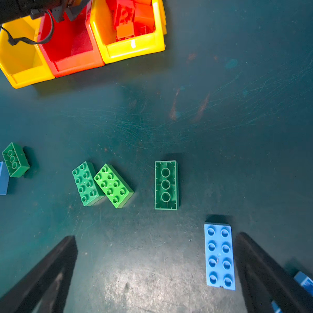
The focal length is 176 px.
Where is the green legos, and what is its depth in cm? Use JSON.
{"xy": [86, 184], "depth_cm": 29.0}
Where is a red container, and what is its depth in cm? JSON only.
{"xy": [73, 62], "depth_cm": 34.4}
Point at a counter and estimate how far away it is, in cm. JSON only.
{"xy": [250, 108], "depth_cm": 26.2}
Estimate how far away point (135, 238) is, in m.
0.267
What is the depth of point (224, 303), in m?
0.216
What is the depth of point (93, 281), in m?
0.270
